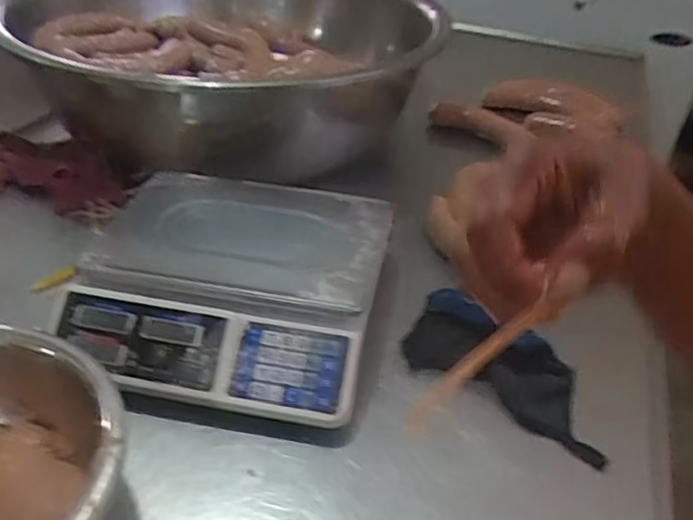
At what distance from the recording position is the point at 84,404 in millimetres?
584

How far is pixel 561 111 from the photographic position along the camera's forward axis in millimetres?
1195

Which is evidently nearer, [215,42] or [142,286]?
[142,286]

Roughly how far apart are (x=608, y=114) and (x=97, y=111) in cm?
92.5

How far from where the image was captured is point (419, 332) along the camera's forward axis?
0.718 metres

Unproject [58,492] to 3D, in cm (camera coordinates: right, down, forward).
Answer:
(-25.3, 20.5, 55.0)

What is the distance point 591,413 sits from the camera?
0.628 m

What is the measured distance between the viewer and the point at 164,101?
868mm

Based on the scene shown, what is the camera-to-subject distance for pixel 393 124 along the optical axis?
110.8 cm

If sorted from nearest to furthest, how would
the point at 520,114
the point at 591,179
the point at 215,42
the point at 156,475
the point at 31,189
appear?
the point at 591,179 → the point at 156,475 → the point at 31,189 → the point at 215,42 → the point at 520,114

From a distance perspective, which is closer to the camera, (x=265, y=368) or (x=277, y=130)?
(x=265, y=368)

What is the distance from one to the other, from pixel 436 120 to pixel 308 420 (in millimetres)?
775

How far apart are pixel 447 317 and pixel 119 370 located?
362 millimetres

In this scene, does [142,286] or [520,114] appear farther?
[520,114]

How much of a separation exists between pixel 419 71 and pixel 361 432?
2.054 feet

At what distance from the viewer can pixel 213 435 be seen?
62.4cm

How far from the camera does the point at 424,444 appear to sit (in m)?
0.626

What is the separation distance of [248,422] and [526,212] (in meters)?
0.437

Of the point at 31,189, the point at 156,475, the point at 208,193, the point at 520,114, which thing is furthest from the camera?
the point at 520,114

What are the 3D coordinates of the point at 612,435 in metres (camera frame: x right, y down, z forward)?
(0.263, 0.174, 0.618)

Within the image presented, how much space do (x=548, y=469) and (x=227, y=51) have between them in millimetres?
839

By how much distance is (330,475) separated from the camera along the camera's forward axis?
606 millimetres

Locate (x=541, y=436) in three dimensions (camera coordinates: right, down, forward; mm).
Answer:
(199, 181, 637)
